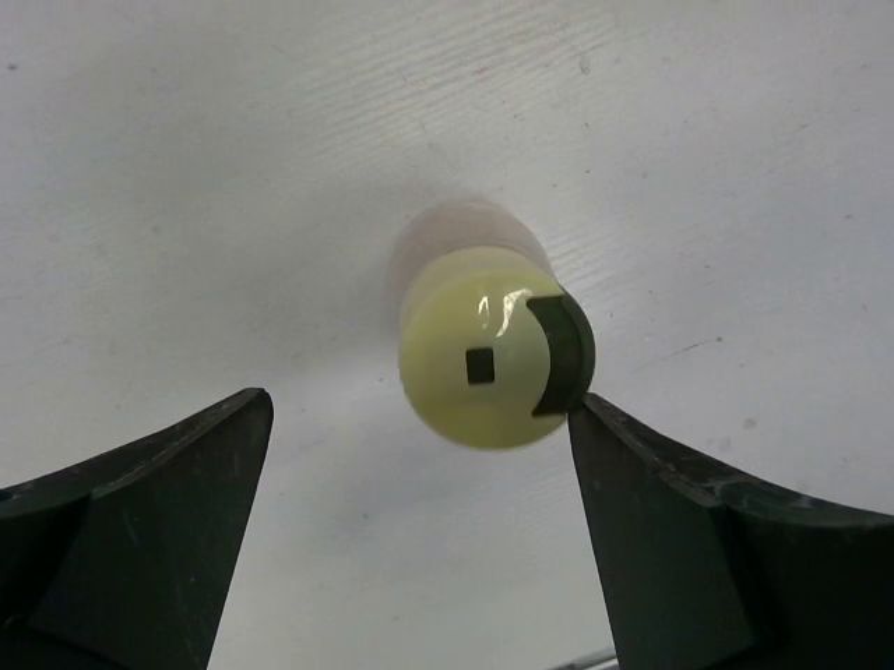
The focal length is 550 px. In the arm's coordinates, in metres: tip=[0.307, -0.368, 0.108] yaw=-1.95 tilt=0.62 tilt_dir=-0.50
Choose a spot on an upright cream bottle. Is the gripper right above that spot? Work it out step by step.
Upright cream bottle: pixel (482, 366)
Spot straight below the gripper: (416, 401)
Offset right in the picture ≈ 0.017 m
Offset up in the picture ≈ 0.011 m
Picture right, in the arm's axes = (cos(yaw), sin(yaw)) = (cos(-1.95), sin(-1.95)) = (-0.370, -0.929)
Picture up, in the arm's axes = (-sin(yaw), cos(yaw)) = (0.929, -0.370)
Move = offset right × picture right + offset up × picture up = 0.017 × (-0.370, -0.929) + 0.011 × (0.929, -0.370) = (0.004, -0.020) m
Goal = tip + move = (0.307, -0.368) + (0.004, -0.020) = (0.311, -0.388) m
Length of the move = √(0.004² + (-0.020)²) = 0.02040 m
Lined up (within 0.02 m)? 0.02040 ≥ 0.02, so no
